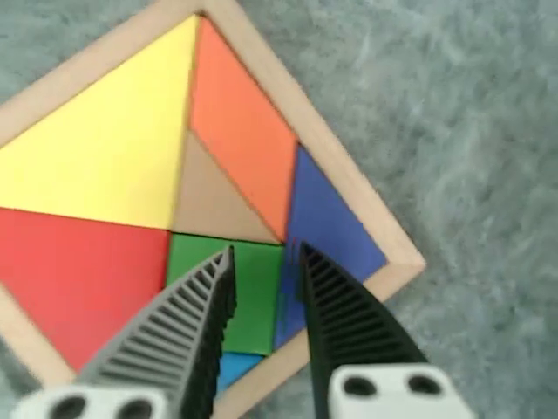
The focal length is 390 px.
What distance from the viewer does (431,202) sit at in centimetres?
14.2

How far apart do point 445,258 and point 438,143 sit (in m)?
0.04

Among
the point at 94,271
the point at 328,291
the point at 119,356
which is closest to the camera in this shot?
the point at 119,356

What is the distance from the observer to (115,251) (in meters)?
0.13

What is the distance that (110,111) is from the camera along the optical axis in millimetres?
124

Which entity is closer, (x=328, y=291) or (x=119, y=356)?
(x=119, y=356)

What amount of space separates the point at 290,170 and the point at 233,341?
0.06 meters

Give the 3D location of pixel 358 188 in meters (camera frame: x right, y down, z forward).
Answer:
(0.027, -0.007, 0.132)

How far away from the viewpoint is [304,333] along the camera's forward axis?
0.13 m

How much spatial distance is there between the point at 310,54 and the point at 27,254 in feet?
0.37

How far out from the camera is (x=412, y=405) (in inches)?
2.72

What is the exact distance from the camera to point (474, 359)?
14.4 cm

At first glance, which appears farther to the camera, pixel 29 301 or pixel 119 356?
pixel 29 301

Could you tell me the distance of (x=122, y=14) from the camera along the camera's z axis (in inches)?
5.28

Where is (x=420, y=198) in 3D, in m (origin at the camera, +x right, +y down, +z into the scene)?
(0.052, -0.004, 0.142)

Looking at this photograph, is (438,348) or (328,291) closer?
(328,291)

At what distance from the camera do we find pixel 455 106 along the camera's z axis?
143 millimetres

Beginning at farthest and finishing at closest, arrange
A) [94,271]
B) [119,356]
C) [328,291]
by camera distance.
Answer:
[94,271] > [328,291] > [119,356]

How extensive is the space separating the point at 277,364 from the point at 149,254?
0.183 ft

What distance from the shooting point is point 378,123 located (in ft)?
0.46

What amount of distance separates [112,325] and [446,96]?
13.9cm

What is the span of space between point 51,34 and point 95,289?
0.282 feet

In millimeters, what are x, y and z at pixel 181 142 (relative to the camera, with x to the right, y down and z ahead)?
(-31, -22, 126)
